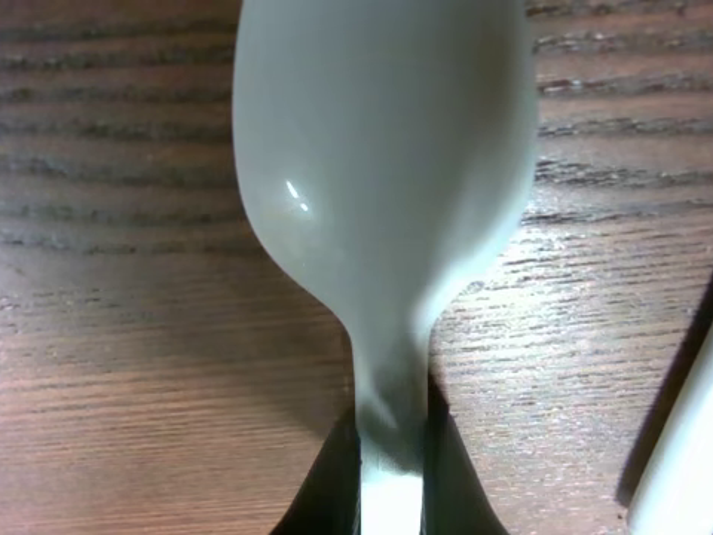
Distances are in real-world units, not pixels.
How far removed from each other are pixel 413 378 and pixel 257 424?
0.03m

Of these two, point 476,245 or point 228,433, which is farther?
point 228,433

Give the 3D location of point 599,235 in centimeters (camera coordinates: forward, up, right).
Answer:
(6.7, 0.5, 3.4)

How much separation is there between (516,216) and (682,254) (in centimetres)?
2.8

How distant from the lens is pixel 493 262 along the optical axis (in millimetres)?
69

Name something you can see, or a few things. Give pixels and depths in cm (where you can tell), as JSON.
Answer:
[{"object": "white plastic spoon", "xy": [379, 193]}, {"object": "wooden tabletop", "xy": [80, 370], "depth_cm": 8.4}]

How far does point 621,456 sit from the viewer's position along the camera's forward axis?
102 millimetres

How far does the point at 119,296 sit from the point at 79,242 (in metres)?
0.01

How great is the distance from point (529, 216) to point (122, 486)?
10.3cm

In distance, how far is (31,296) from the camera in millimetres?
74

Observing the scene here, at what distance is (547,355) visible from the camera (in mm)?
81

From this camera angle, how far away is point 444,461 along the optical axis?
72mm

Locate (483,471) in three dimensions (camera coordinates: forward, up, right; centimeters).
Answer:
(10.4, -4.5, 2.8)

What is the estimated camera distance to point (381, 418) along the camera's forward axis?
0.271 feet

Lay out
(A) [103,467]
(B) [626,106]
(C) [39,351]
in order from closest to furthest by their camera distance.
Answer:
1. (B) [626,106]
2. (C) [39,351]
3. (A) [103,467]

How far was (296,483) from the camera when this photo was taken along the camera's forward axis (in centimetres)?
10.7

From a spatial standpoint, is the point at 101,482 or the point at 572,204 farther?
the point at 101,482

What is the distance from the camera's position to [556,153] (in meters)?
0.06
